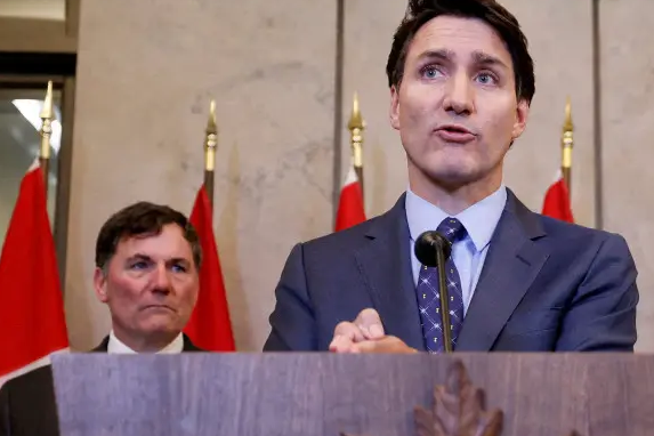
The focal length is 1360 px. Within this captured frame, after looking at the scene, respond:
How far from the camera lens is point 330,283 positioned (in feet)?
5.41

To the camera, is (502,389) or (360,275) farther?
(360,275)

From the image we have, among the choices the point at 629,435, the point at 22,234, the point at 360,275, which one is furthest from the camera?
the point at 22,234

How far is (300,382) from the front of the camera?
1.09 meters

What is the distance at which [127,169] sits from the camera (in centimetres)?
374

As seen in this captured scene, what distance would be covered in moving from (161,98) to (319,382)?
277 cm

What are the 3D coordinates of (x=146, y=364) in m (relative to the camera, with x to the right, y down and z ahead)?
(-0.14, 0.12, 1.11)

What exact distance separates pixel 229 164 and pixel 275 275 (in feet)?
1.09

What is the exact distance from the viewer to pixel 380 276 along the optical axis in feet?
5.34

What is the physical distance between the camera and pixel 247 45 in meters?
3.82

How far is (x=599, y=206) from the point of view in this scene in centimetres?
365

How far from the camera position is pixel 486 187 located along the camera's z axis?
169cm

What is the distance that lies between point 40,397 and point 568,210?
1.47 m

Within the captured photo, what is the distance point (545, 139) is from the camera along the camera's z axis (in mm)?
3708

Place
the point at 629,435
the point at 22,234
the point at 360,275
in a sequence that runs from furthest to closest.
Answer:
the point at 22,234 → the point at 360,275 → the point at 629,435

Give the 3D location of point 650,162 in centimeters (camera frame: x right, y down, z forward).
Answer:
(89, -15, 370)

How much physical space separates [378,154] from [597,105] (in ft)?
2.05

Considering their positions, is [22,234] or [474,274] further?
[22,234]

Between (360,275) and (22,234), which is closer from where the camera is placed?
(360,275)

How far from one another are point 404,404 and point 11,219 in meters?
2.65

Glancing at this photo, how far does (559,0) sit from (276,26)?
794 millimetres

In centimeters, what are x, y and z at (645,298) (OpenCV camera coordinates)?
(85, 21, 357)

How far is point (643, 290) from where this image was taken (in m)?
3.60
